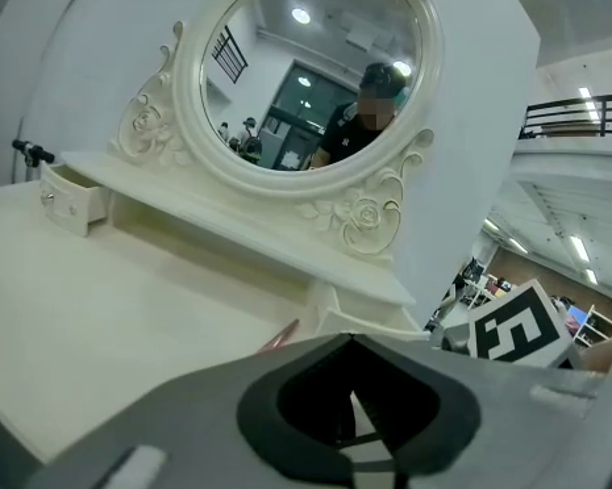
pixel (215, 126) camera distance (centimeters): 37.0
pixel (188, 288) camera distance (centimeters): 27.4
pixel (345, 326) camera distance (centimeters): 22.9
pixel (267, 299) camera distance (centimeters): 32.9
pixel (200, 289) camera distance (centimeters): 28.3
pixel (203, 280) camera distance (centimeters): 30.5
